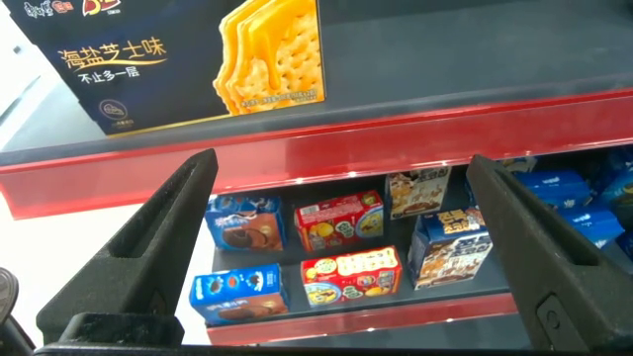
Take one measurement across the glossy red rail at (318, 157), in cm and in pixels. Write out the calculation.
Actual size ~ 3.9 cm
Edge pixels: (315, 127), (321, 180)
Size in the image = sqrt((321 - 315)**2 + (180 - 127)**2) = 53 px
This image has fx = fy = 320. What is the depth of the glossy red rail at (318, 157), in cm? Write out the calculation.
Depth = focal length * actual size / size in the image = 320 * 3.9 / 53 = 23.5 cm
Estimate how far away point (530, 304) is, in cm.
9.0
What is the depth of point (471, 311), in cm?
51.8
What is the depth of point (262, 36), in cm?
19.3
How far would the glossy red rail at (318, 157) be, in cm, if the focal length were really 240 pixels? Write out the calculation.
Depth = focal length * actual size / size in the image = 240 * 3.9 / 53 = 17.7 cm
